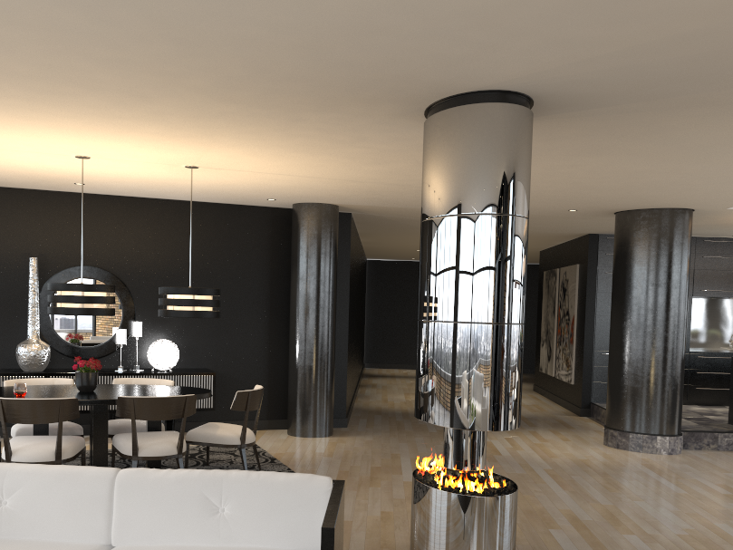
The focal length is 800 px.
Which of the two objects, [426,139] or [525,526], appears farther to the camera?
[525,526]

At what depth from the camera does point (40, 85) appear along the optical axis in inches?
181

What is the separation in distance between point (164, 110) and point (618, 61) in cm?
273

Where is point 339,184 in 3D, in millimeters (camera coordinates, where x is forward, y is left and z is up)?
(7913, 264, 873)

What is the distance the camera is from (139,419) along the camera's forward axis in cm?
621

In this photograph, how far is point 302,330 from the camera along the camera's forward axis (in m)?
9.32

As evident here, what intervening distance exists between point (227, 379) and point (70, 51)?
611 cm

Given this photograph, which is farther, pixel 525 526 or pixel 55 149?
pixel 55 149

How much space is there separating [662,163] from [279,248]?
4933 millimetres

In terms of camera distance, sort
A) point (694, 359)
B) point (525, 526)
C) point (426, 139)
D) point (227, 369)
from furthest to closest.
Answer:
1. point (694, 359)
2. point (227, 369)
3. point (525, 526)
4. point (426, 139)

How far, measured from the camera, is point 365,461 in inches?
311

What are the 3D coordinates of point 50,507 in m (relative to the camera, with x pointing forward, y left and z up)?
(3.44, 1.39, -1.02)

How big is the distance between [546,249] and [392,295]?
592cm

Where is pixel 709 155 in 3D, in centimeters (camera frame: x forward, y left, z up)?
(596, -251, 87)

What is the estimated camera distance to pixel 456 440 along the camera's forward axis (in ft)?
15.2

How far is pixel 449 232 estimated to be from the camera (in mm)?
4497

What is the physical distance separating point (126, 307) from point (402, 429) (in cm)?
371

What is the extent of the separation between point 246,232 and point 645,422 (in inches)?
202

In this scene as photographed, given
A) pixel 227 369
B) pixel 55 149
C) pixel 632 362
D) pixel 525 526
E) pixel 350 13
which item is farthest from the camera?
pixel 227 369

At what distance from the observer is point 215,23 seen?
3.51m

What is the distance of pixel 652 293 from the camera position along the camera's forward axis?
8.92 metres

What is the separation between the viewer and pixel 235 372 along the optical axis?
9.64 m

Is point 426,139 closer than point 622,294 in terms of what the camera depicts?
Yes
